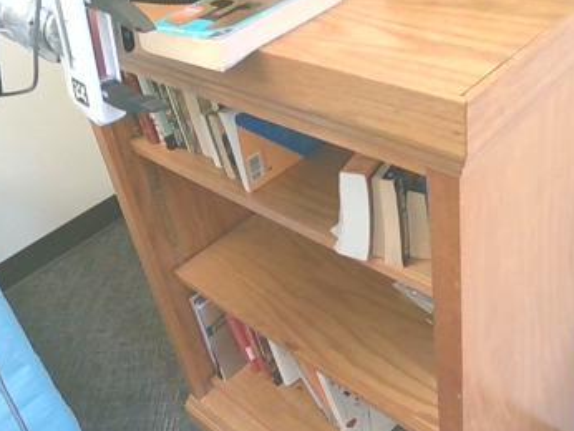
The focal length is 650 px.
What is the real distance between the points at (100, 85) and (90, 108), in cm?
4.4
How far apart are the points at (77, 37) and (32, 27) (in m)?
0.063
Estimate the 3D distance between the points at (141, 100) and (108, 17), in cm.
9.0
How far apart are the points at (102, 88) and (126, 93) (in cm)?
5.3
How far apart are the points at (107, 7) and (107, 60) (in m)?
0.097
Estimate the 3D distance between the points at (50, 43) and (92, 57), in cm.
6.1
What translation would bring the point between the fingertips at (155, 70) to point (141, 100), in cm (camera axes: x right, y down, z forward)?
-2.1, 2.7, 3.2
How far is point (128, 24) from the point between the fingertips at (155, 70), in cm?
5.2
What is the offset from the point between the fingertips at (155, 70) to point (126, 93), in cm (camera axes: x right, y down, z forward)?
-4.0, 1.8, 4.5
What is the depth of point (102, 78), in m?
0.734
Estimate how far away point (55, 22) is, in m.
0.722
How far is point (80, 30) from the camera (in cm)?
69.1
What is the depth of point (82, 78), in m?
0.739
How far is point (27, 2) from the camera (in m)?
0.713
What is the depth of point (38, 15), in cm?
72.4
